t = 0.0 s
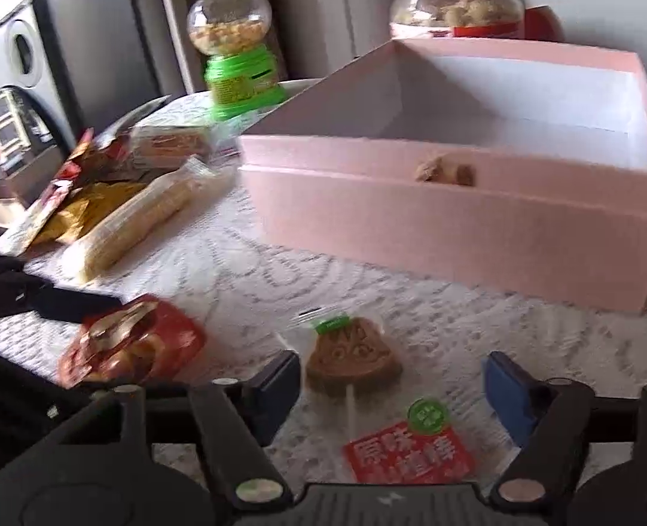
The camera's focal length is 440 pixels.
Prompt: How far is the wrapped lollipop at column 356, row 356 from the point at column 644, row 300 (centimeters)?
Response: That's roughly 11.9 centimetres.

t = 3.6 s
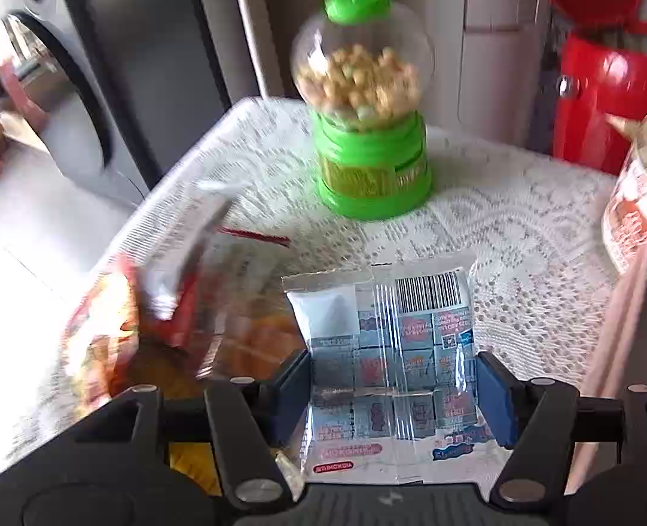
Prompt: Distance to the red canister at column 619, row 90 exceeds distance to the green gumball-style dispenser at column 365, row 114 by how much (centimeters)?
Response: The red canister at column 619, row 90 is farther by 18.3 centimetres.

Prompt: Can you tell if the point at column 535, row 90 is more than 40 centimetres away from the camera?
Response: yep

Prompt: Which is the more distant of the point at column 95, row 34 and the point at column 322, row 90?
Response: The point at column 95, row 34 is the more distant one.

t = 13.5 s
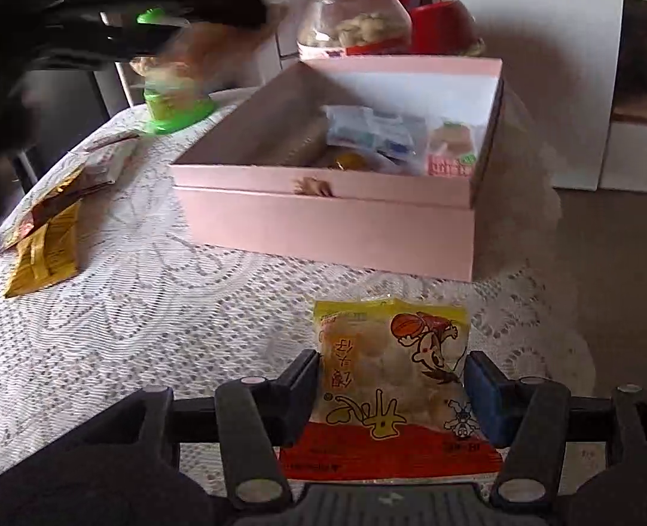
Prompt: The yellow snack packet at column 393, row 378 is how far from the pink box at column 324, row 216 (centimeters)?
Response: Close to 14.2 centimetres.

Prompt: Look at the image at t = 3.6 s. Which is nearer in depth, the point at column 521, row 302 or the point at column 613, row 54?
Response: The point at column 521, row 302 is the nearer one.

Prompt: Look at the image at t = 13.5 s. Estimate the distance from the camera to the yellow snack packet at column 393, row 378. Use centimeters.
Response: About 12.1 centimetres from the camera.

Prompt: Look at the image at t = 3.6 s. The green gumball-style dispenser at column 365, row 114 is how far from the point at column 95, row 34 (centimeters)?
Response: Around 75.7 centimetres.

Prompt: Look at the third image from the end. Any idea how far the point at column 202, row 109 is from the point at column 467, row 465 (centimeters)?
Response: Estimated: 48.9 centimetres.

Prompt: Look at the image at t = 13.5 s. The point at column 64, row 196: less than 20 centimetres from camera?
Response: nope

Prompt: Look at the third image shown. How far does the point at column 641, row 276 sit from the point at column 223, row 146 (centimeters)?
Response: Just about 97.5 centimetres.

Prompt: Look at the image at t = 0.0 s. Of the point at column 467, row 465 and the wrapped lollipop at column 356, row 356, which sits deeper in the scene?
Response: Farther: the wrapped lollipop at column 356, row 356

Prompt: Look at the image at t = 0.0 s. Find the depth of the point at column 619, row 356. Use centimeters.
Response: I'd estimate 14.1 centimetres.

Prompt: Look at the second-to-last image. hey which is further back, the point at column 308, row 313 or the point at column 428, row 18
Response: The point at column 428, row 18 is the more distant one.

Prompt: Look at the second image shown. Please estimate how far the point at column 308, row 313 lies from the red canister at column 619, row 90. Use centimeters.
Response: I get 52.5 centimetres.

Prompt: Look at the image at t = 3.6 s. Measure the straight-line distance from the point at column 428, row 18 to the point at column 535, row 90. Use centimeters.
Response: 27.2 centimetres or so.

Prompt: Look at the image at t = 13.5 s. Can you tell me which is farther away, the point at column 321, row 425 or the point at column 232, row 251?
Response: It's the point at column 232, row 251.

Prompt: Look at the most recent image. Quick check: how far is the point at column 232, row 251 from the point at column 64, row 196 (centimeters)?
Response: It comes to 22.4 centimetres.

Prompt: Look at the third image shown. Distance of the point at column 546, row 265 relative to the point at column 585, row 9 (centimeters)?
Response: 88.0 centimetres or so.

